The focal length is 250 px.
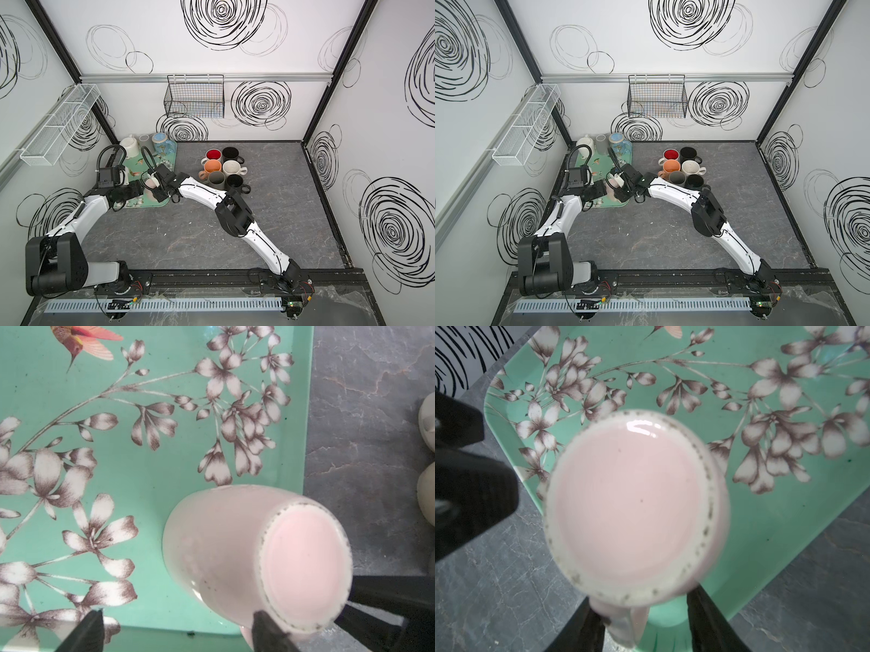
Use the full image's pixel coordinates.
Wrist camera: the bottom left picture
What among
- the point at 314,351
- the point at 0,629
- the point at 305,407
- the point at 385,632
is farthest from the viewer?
the point at 314,351

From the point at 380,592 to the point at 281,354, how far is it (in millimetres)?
217

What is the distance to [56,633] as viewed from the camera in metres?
0.148

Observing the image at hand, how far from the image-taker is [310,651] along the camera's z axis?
24.4cm

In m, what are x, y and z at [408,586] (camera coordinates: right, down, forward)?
(0.093, 0.045, 0.143)

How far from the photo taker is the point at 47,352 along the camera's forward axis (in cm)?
16.6

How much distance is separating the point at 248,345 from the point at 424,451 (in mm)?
257

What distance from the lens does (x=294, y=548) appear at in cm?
11.5

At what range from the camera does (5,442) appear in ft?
0.488

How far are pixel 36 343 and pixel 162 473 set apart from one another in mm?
131

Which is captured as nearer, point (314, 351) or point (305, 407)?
point (305, 407)

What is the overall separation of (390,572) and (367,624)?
158 mm

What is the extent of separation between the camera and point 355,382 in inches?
12.38

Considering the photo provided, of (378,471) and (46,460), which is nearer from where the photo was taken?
(46,460)

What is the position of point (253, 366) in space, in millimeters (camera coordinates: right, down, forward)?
(32, -112, 248)

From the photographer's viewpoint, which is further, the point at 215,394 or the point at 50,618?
the point at 215,394

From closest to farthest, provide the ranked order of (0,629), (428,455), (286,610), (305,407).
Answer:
(286,610) → (0,629) → (305,407) → (428,455)

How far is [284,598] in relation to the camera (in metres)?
0.110

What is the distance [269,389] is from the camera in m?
0.254

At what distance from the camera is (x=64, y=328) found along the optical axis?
0.173 metres

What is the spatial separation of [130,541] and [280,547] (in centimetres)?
11.5

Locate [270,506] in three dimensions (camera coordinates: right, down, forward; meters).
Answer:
(0.022, 0.007, 0.117)

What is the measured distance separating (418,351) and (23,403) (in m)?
0.469
